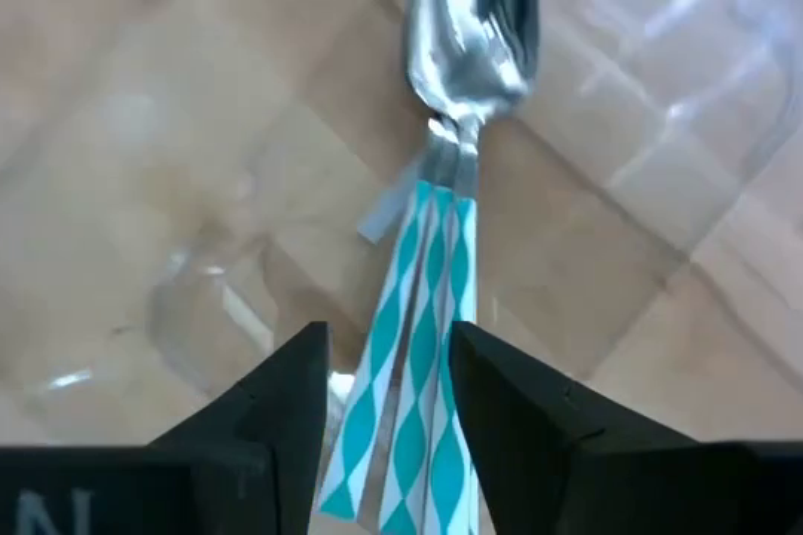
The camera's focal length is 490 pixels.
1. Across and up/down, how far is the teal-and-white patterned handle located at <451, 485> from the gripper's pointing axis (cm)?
right: 2.1; down: 6.9
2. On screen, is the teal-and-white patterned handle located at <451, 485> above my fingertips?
no
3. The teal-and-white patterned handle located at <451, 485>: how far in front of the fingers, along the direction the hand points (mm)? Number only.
27
